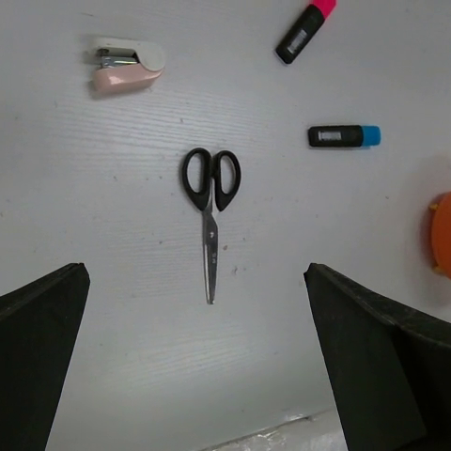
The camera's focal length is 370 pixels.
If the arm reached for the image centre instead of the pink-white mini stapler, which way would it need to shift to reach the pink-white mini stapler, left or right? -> left
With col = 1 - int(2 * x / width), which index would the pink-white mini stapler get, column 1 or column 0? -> column 1
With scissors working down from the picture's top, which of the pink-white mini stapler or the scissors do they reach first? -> the pink-white mini stapler
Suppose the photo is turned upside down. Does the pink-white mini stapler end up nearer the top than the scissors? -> no
